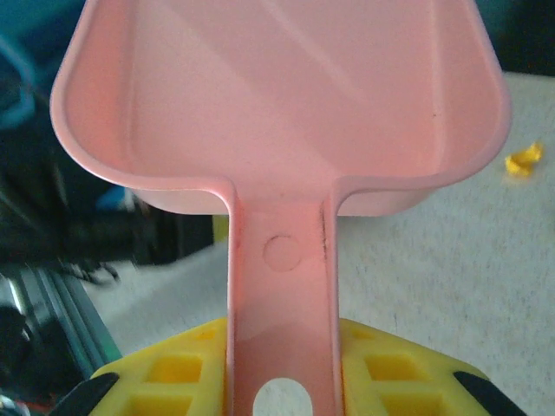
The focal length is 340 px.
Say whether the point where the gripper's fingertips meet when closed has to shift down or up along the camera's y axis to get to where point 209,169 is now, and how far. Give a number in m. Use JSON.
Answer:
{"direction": "up", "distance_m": 0.051}

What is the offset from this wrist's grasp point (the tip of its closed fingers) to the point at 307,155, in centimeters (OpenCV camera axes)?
(1.0, -5.6, 3.9)

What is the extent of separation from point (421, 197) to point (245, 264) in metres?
0.052

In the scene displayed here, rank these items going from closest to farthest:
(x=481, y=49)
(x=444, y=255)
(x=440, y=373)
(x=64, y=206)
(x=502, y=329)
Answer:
(x=440, y=373)
(x=481, y=49)
(x=64, y=206)
(x=502, y=329)
(x=444, y=255)

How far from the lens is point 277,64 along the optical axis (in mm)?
146

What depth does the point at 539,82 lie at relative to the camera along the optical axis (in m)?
0.505

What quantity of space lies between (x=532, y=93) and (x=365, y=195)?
0.562 m

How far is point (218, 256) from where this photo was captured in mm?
503

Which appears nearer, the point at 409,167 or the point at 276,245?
the point at 276,245

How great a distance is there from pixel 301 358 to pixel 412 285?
33.8 cm

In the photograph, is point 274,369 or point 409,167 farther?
point 409,167

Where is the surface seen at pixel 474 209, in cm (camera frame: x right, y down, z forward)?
(24.0, -0.3, 41.3)

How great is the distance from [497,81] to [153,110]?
0.410 ft

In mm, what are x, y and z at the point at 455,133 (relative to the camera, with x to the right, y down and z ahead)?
(65, -29, 124)

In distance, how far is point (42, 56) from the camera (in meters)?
0.548

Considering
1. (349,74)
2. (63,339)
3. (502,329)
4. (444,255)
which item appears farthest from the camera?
(63,339)

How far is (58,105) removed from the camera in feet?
0.331

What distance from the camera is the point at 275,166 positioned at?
0.432 ft

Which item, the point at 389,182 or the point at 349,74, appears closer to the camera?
the point at 389,182

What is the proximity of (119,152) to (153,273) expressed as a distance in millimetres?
434

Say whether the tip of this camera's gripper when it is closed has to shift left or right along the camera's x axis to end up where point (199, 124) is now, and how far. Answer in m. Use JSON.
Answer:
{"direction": "left", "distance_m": 0.034}

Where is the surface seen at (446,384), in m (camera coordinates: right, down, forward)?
(0.031, 0.032, 0.063)

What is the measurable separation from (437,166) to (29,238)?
290 millimetres

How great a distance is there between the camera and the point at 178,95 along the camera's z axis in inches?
5.58

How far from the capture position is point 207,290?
18.52 inches

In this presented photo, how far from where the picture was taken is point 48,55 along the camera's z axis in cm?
55.2

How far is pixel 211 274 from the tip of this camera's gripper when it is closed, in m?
0.409
